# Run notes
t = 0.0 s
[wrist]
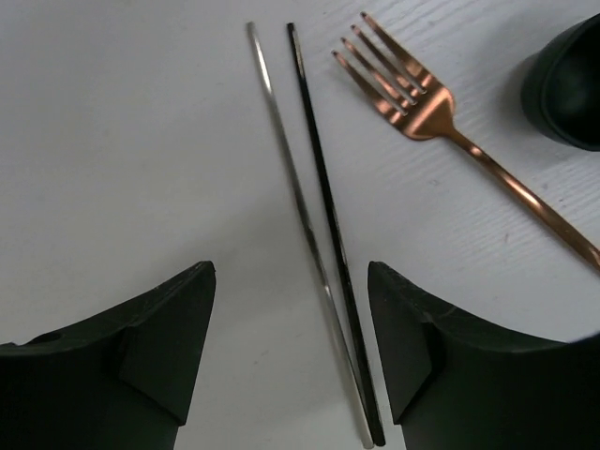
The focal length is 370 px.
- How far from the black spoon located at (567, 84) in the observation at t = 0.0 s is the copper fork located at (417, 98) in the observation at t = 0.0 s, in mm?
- about 56 mm
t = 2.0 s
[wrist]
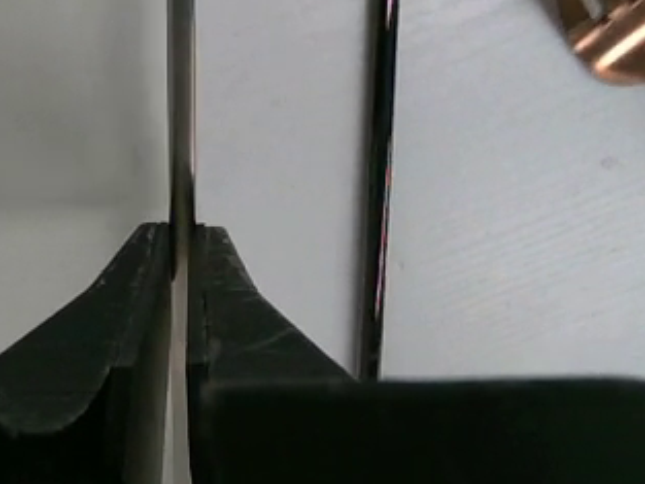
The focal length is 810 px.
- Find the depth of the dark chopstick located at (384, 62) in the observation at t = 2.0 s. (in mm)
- about 148 mm
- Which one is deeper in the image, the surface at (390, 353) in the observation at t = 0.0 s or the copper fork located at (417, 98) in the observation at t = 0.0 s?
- the copper fork located at (417, 98) in the observation at t = 0.0 s
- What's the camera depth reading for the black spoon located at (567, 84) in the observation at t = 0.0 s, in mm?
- about 142 mm
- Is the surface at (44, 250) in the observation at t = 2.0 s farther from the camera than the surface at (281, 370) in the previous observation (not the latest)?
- no
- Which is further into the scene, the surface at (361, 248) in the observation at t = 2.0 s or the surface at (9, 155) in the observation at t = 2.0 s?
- the surface at (361, 248) in the observation at t = 2.0 s
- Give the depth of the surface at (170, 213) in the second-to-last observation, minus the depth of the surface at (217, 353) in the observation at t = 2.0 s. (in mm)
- 105 mm
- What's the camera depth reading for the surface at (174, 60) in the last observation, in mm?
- about 136 mm
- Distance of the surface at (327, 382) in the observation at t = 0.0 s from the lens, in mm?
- about 210 mm
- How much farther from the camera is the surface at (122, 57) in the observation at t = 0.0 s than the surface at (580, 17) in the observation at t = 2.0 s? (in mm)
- 23 mm
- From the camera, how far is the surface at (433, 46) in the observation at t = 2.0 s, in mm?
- about 150 mm
